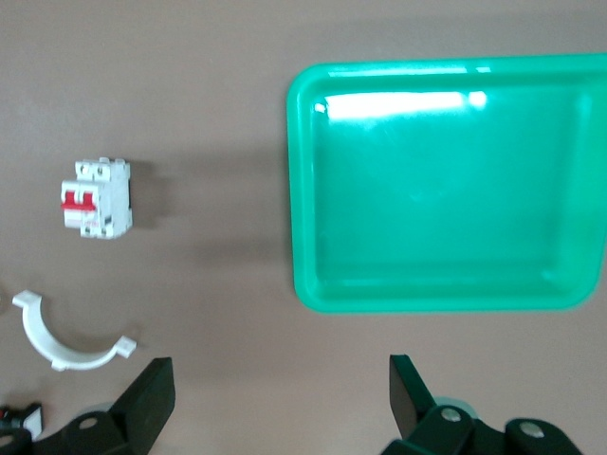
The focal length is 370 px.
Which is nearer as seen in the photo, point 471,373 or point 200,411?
point 471,373

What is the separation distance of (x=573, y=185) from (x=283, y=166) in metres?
0.315

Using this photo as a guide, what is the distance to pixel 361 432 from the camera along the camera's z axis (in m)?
0.498

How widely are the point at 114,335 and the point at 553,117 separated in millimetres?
571

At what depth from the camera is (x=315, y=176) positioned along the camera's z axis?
0.403m

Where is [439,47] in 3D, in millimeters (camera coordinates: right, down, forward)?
(134, -181, 364)

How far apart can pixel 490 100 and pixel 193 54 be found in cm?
30.9

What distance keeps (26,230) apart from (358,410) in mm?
475

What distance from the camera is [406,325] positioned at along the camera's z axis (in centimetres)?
45.0

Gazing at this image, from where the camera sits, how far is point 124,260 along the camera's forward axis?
440 millimetres

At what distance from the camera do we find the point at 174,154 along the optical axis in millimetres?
403

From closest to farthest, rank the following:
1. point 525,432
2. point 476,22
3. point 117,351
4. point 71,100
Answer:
point 525,432 → point 476,22 → point 71,100 → point 117,351

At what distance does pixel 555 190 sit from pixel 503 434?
0.381 meters

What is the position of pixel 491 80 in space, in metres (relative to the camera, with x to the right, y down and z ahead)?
(0.183, -0.146, 0.358)

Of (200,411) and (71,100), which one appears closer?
(71,100)

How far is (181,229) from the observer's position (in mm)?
426

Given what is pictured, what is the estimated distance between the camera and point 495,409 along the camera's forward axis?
480mm

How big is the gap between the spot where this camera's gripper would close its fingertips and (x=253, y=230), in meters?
0.270

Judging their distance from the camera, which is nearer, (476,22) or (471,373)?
(476,22)

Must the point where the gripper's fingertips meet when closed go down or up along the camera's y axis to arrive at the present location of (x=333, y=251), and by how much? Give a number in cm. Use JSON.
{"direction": "up", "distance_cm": 3.3}

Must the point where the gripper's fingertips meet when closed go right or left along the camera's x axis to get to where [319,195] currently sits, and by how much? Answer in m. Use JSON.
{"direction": "right", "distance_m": 0.026}

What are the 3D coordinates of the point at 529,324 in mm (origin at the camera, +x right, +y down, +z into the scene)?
(273, 117, 444)

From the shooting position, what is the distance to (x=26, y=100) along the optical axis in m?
0.392

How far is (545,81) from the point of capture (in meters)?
0.360

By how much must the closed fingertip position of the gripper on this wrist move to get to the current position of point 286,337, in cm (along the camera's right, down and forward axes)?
(-1.3, 7.7, 29.7)

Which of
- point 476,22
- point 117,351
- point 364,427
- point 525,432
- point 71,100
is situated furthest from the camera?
point 364,427

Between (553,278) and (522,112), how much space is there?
19.4cm
